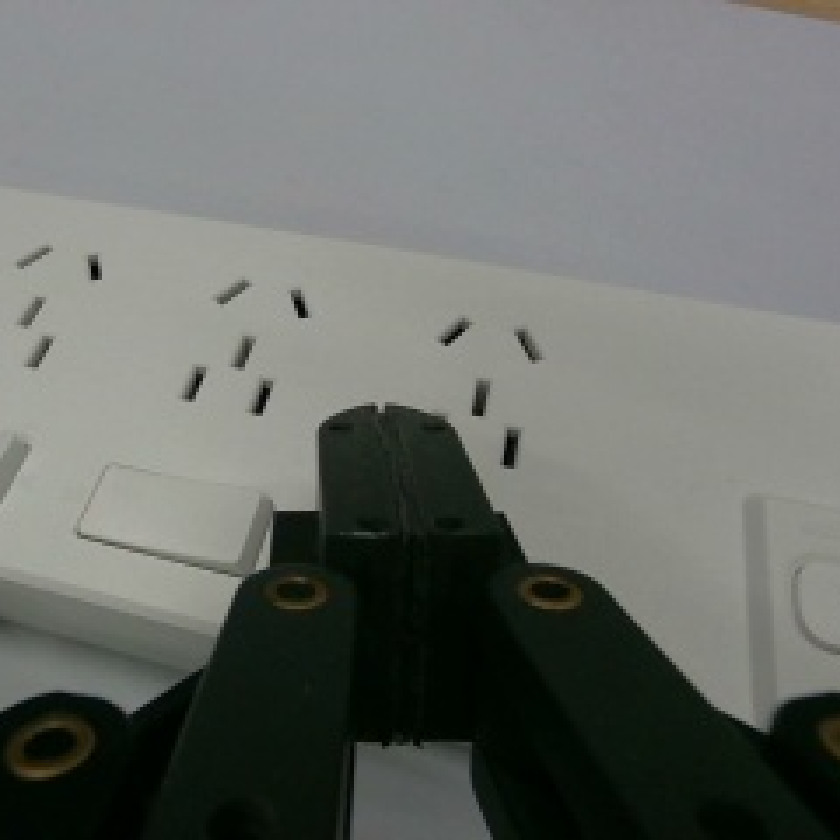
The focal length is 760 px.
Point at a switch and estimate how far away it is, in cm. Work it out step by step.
Location: (162, 523)
Edges: (164, 559), (184, 478)
Apparent size = √((184 - 164)² + (559 - 478)²) = 83 px
True size ≈ 1.4 cm
Distance from the camera = focal length · true size / apparent size = 760 · 1.4 / 83 = 12.8 cm
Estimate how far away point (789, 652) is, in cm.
10.5
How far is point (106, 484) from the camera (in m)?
0.125
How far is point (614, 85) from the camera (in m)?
0.227
